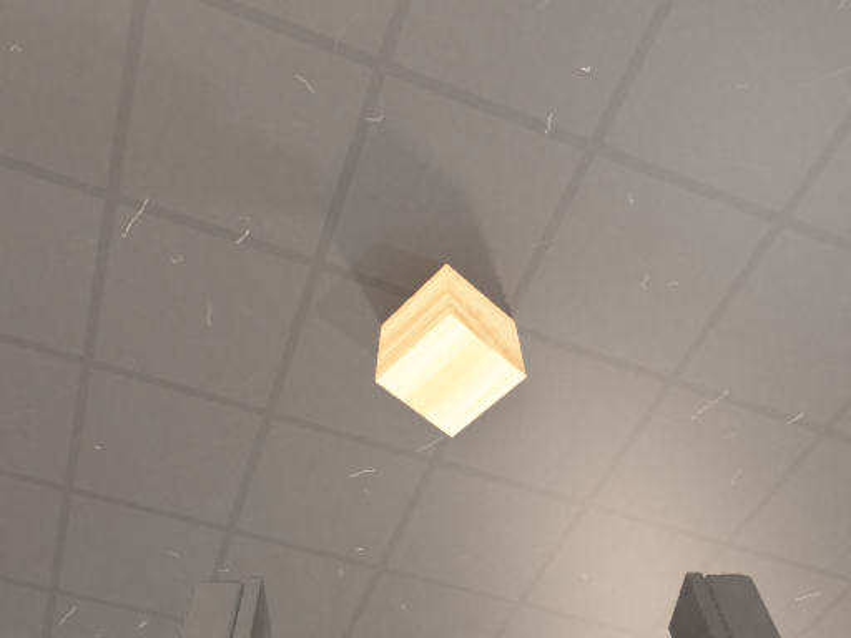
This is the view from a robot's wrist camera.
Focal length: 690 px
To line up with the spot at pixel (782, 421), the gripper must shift right.
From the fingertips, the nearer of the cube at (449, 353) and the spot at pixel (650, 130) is the cube at (449, 353).
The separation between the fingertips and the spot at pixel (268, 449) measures 5.4 in.
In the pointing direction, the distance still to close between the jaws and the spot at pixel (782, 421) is 4.0 in.
